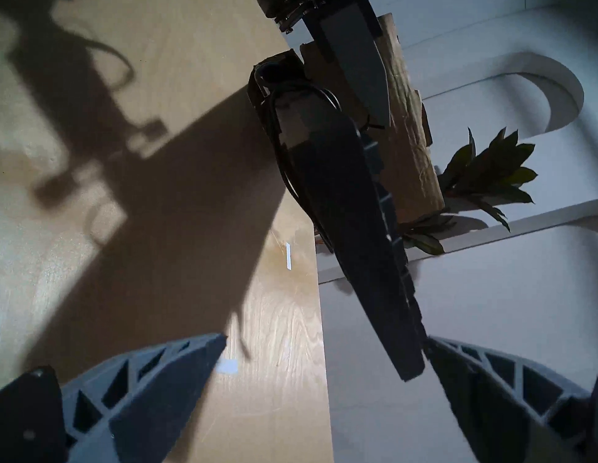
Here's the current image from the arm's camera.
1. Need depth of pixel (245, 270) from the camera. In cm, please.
Around 35.5 centimeters
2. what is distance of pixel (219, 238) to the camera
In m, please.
Around 0.333 meters
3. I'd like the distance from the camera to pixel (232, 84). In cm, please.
Around 46.6 centimeters
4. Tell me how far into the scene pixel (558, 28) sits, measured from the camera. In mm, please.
Around 1705 millimeters
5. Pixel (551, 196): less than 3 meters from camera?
Yep
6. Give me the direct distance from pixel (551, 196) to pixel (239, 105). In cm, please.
Around 163.7 centimeters
